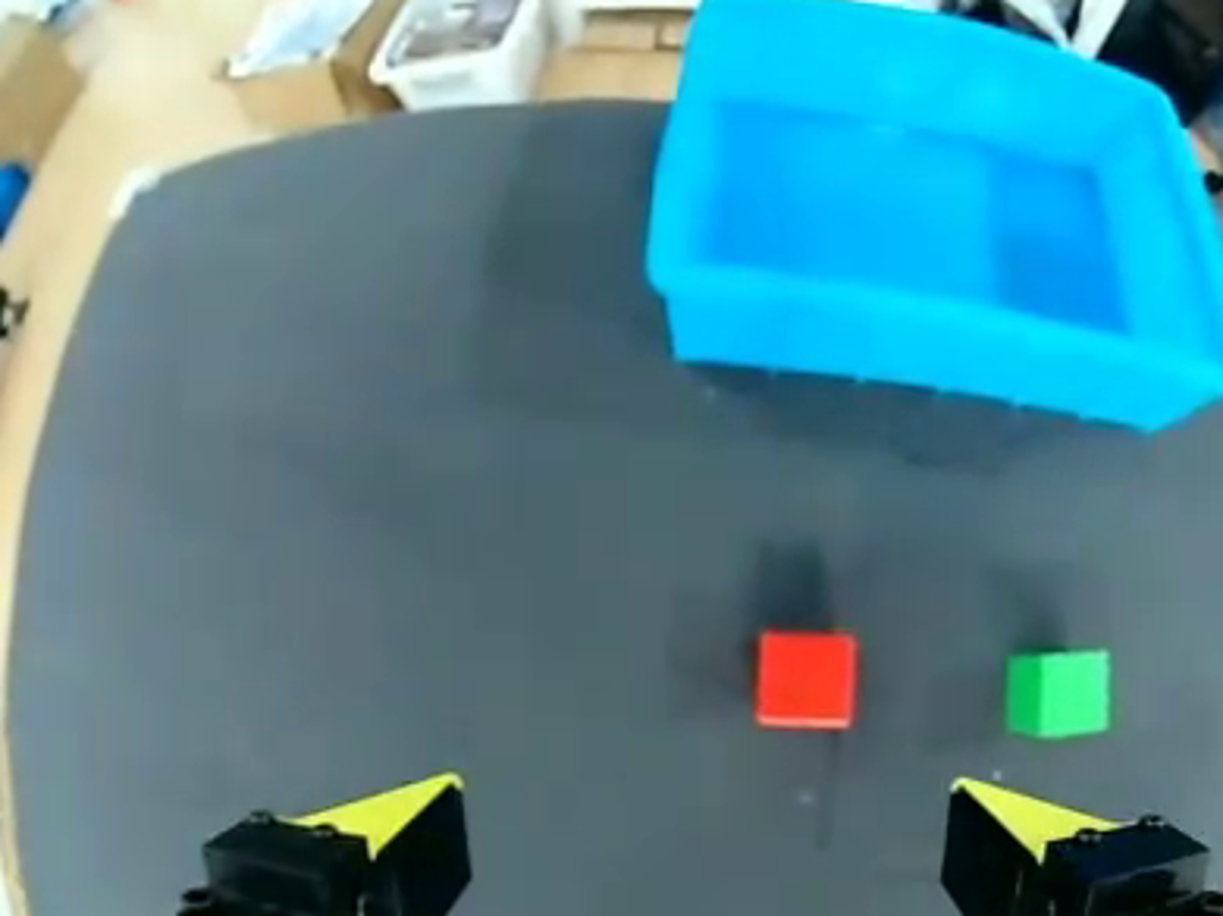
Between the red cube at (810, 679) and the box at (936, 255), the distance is 19.4 cm.
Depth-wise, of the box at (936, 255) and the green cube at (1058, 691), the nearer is the green cube.
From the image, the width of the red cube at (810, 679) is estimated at 3.4 cm.
